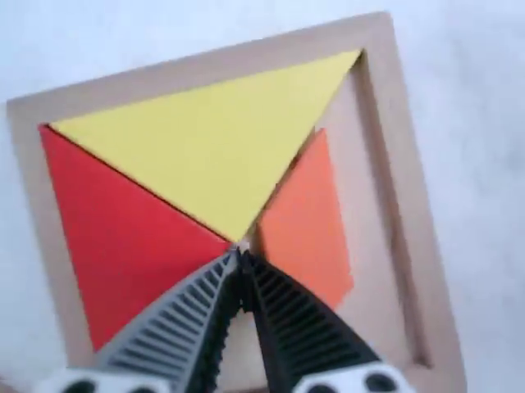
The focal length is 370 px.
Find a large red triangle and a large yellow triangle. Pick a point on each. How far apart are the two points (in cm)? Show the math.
Large red triangle: at (115, 220), depth: about 11.8 cm
Large yellow triangle: at (212, 140), depth: about 11.6 cm
Gap in the image plane: about 4.0 cm
Depth gap = 11.8 - 11.6 = 0.2 cm
Straight-line distance = sqrt(gap in the image plane^2 + depth gap^2) = sqrt(4.0^2 + 0.2^2) = 4.0 cm
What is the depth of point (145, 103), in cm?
11.7
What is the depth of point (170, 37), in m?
0.12
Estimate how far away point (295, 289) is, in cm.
10.1
